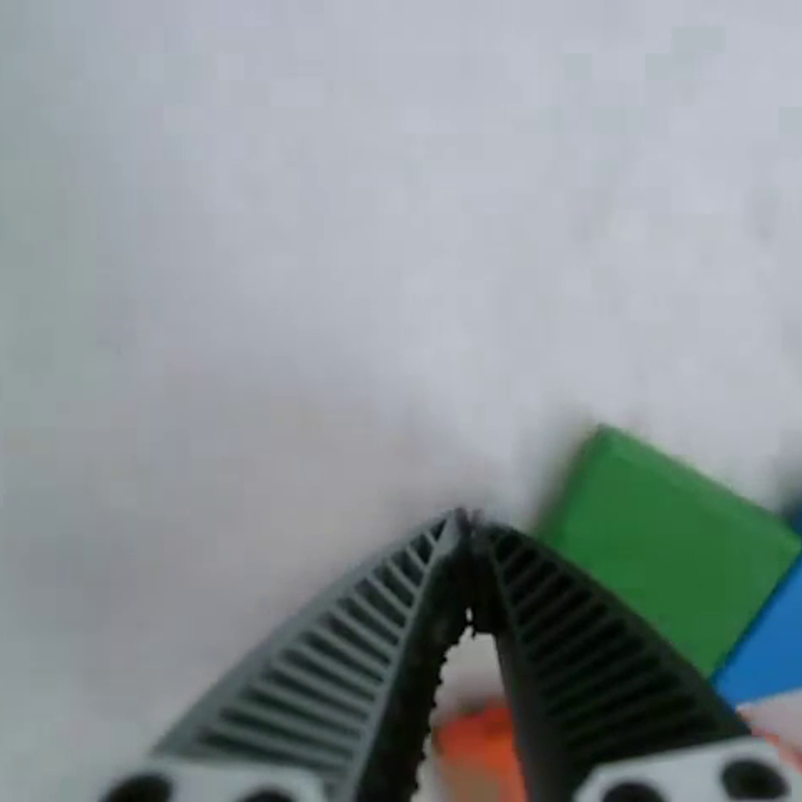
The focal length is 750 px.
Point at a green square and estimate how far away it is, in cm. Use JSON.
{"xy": [690, 555], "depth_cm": 11.7}
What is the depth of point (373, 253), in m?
0.115
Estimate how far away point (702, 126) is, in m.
0.111
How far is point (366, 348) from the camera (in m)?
0.118
